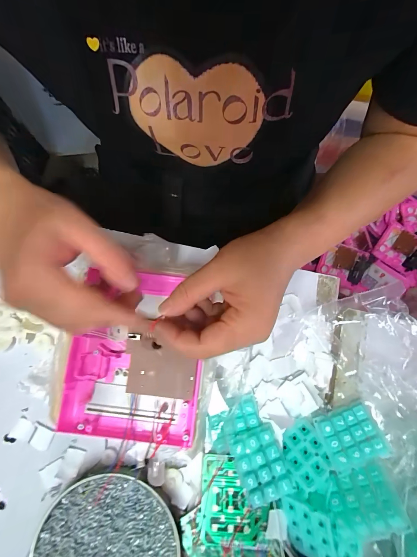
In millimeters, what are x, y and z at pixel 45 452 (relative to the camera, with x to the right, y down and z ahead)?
(-177, 189, 266)

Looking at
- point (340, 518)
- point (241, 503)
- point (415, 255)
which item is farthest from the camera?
point (415, 255)

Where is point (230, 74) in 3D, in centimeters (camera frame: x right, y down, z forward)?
(1.4, -13.5, 16.1)

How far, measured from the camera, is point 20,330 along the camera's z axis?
290 mm

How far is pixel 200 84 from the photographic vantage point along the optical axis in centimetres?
17.1

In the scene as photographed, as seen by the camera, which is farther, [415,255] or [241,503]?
[415,255]

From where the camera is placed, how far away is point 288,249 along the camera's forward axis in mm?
191

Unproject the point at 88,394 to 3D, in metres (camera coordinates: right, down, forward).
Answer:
(-0.123, 0.119, 0.250)

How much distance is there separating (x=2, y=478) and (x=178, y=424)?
204mm

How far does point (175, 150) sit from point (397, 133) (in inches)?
8.48

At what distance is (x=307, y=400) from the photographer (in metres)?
0.269

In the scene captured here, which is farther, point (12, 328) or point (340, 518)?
point (12, 328)

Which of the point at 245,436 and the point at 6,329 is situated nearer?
the point at 245,436

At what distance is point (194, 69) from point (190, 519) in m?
0.388

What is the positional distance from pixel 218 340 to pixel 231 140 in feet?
0.516

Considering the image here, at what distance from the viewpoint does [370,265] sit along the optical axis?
88.7cm

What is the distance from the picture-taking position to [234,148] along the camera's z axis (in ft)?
0.673

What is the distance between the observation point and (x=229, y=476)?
247 millimetres

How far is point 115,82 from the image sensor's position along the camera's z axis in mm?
181

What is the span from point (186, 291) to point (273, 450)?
0.631 feet

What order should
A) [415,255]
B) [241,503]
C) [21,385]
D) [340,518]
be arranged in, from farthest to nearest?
[415,255], [21,385], [241,503], [340,518]

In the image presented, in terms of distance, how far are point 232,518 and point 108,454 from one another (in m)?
0.140

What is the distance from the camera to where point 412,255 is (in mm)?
852
